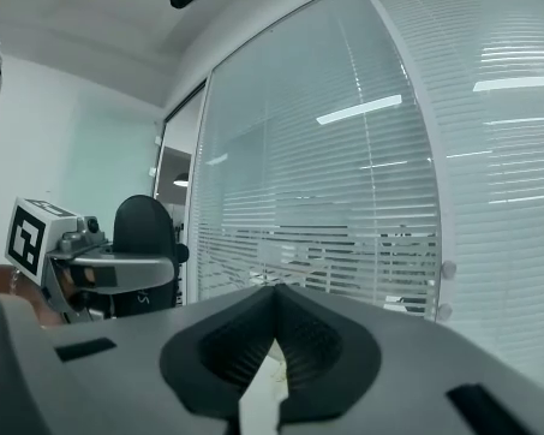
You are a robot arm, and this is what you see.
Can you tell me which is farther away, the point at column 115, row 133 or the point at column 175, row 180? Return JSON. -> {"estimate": "point at column 175, row 180"}
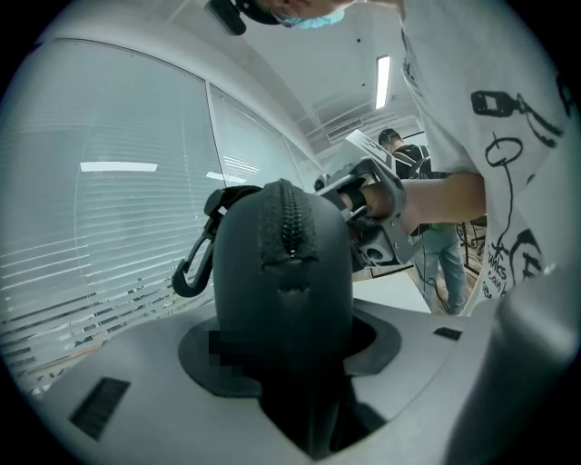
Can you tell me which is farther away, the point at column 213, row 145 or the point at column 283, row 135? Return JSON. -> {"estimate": "point at column 283, row 135"}
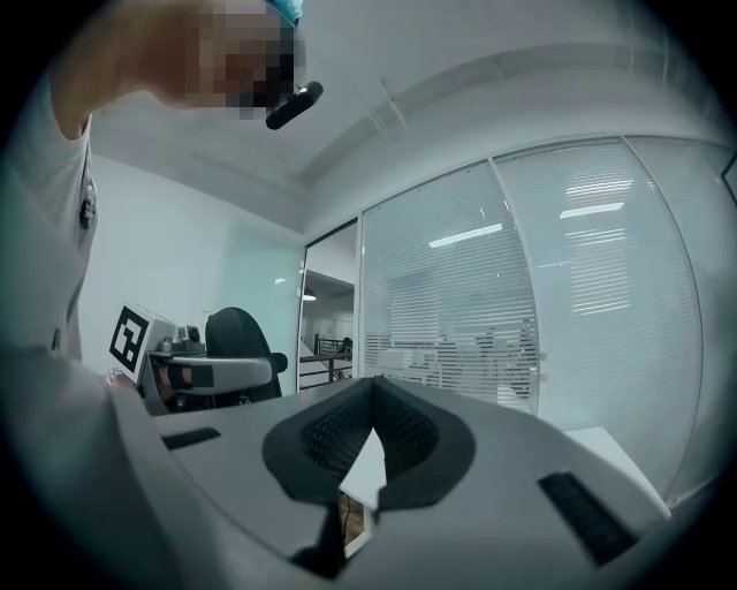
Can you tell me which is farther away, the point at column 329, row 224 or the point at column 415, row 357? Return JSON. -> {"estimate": "point at column 329, row 224"}
